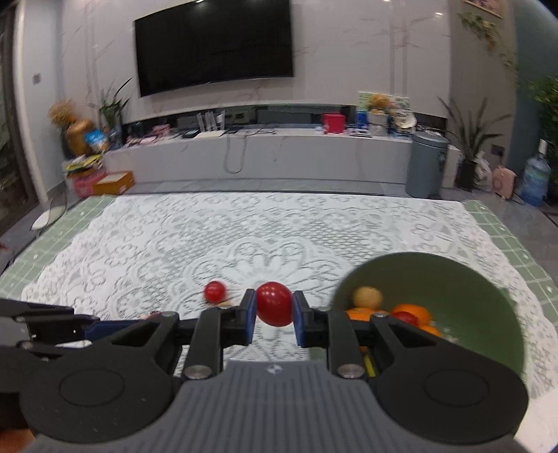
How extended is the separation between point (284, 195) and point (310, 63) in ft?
4.811

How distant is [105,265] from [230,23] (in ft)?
5.818

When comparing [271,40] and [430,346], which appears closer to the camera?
[430,346]

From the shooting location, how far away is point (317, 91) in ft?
5.362

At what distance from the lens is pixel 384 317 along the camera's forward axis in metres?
0.087

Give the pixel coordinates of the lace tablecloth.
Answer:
[174,244]

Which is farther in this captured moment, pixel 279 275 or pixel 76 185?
pixel 76 185

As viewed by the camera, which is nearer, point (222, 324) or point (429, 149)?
point (222, 324)

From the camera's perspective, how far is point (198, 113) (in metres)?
1.802

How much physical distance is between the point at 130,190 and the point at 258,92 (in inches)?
48.48

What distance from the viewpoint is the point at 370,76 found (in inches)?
59.72

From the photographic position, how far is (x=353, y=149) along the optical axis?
1.589m

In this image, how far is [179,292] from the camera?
334 millimetres

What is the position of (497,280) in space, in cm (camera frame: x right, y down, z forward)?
(35.7, 7.4, 30.2)

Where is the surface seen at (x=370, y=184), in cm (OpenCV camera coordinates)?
(64.3, -33.6, 165.8)

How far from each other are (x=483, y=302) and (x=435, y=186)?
1.474 meters

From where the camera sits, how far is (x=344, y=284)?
0.227 meters

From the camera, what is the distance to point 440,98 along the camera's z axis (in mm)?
1484
